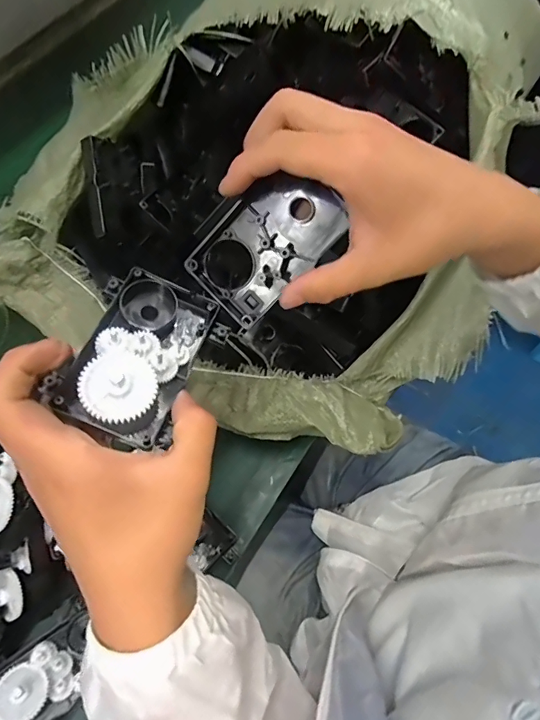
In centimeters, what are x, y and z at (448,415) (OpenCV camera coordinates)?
(50.3, 15.7, 123.4)

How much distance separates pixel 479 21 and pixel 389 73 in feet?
0.416

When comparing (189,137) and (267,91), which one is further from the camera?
(189,137)

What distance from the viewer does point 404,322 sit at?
405 mm

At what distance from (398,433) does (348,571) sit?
0.178 meters

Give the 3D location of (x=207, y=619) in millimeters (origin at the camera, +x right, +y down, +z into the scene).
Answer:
(-34, 143, 241)

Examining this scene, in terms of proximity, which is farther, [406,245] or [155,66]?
[155,66]

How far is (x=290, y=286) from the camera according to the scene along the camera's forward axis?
0.269 m

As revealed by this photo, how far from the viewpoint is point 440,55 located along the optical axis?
0.399 meters

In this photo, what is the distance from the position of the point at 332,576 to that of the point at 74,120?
1.993 ft

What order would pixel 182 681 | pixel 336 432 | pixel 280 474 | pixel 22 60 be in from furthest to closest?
pixel 22 60
pixel 280 474
pixel 336 432
pixel 182 681

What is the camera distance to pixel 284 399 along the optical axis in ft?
1.357

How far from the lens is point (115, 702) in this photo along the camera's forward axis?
216mm

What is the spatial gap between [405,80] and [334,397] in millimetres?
291

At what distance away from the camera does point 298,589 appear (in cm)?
51.4

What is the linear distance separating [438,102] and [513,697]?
0.445 metres

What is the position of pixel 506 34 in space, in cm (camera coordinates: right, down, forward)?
(23.7, -32.7, 44.0)

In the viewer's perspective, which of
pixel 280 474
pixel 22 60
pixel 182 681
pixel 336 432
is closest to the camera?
pixel 182 681

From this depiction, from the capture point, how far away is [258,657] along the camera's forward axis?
0.273 meters

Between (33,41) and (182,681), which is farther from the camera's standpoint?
(33,41)

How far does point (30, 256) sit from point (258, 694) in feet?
1.454

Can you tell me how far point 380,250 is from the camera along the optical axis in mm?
246

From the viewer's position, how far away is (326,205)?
0.268m
